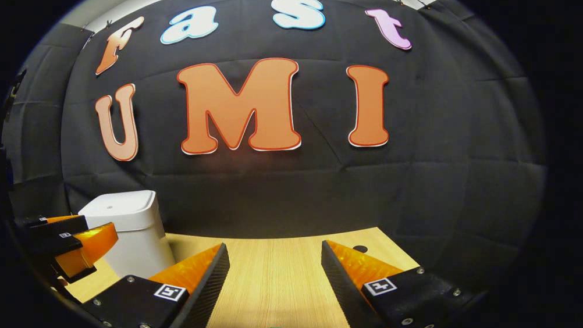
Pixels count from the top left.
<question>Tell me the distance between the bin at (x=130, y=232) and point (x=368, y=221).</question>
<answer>78.3 centimetres.</answer>
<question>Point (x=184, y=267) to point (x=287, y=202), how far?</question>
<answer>52.1 centimetres.</answer>
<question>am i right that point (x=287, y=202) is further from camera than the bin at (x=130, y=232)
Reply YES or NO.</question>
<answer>YES.</answer>
